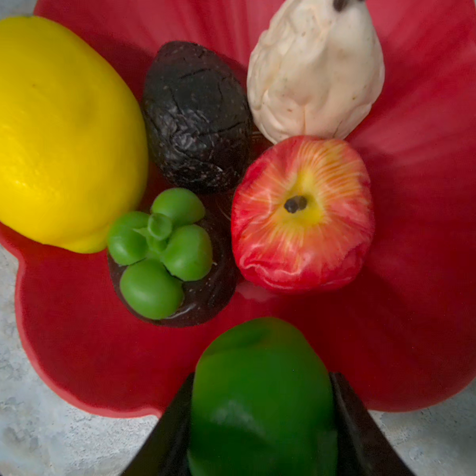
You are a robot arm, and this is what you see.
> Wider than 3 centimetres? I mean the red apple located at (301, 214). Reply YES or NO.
YES
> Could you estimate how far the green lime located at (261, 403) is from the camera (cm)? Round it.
7 centimetres
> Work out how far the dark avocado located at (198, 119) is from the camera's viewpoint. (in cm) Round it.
12 centimetres
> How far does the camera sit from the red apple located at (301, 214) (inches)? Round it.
4 inches
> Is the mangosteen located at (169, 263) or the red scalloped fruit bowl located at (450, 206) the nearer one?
the mangosteen
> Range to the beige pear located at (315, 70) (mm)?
99 millimetres
